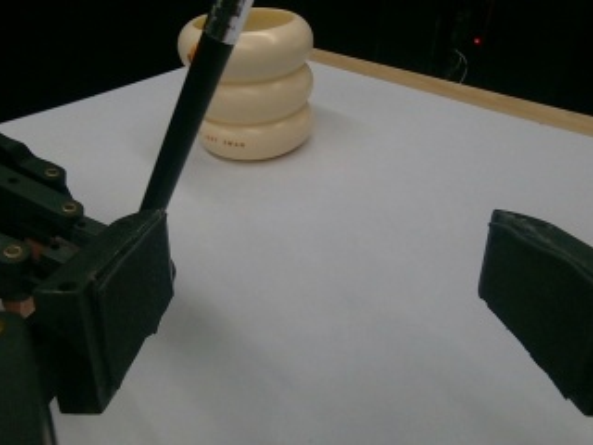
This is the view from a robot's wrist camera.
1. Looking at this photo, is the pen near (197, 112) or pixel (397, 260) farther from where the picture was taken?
pixel (397, 260)
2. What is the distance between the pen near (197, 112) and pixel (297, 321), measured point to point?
Close to 5.3 inches.
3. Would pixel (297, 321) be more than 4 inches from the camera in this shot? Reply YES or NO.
YES
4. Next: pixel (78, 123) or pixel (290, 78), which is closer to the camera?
pixel (290, 78)
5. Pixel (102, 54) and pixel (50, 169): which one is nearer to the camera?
The nearer one is pixel (50, 169).
